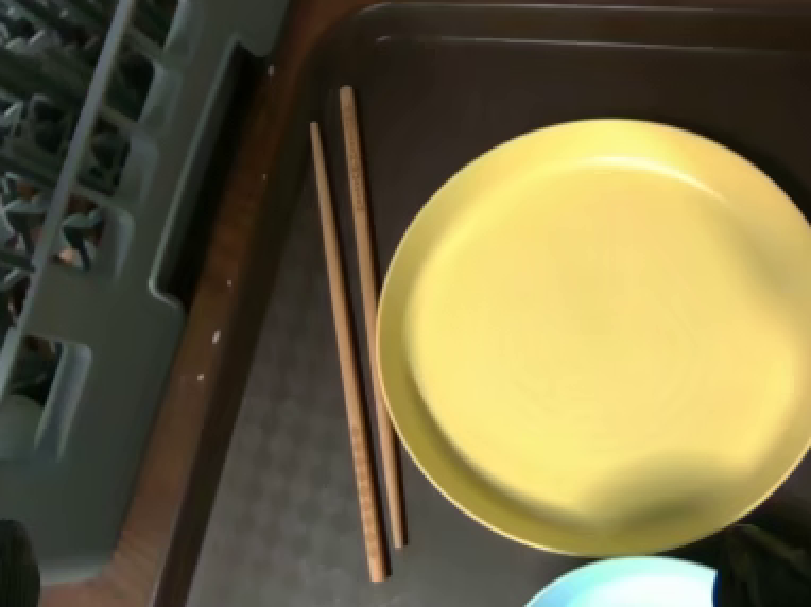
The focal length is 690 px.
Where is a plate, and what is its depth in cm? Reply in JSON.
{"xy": [612, 310], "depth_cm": 30.5}
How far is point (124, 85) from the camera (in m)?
0.34
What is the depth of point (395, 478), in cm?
32.9
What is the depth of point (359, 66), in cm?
38.2
